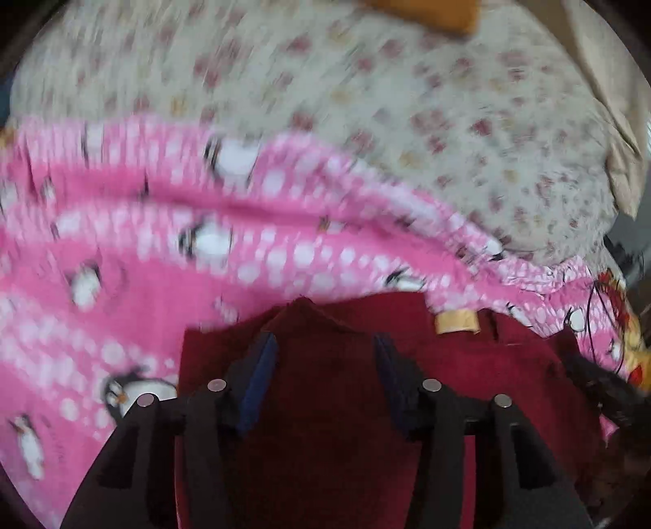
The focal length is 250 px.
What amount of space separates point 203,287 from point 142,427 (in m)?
0.124

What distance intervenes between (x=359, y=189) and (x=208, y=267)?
0.147 metres

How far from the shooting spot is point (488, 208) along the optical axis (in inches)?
10.31

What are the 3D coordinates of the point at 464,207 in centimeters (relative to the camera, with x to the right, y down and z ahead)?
(16.1, -7.6, 25.2)

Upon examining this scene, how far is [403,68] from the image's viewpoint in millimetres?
214

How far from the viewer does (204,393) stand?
69 mm

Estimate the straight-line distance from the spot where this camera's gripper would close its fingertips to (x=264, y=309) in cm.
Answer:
5.8

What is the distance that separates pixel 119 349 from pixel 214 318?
7.0 centimetres

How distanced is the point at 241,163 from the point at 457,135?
25.4 cm

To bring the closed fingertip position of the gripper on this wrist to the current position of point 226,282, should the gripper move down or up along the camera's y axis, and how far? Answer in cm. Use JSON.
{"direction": "up", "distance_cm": 2.8}

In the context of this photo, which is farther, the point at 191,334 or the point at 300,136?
the point at 300,136

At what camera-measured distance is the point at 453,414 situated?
60 mm

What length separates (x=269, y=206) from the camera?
212 millimetres

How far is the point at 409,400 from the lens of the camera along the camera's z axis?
0.072 meters

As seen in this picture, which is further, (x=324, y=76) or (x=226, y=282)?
(x=324, y=76)

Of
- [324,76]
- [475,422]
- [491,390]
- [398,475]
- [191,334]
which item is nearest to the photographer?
[475,422]

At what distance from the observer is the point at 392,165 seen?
232 millimetres

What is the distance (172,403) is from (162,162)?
212 mm

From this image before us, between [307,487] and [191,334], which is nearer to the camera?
[307,487]

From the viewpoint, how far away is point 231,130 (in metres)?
0.200

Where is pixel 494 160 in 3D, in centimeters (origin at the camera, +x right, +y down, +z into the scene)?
(22.9, -15.3, 25.9)

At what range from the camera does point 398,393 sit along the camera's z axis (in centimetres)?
7.7

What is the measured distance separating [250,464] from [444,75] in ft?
1.335

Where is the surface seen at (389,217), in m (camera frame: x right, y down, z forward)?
(0.061, -0.053, 0.229)

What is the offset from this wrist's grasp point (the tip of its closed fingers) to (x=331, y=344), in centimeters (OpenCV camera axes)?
(0.3, 0.4, 0.2)

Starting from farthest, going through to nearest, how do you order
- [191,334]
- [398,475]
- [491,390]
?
[491,390] > [191,334] > [398,475]

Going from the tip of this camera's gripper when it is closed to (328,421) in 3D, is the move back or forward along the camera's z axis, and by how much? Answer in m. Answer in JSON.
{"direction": "back", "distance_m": 0.026}
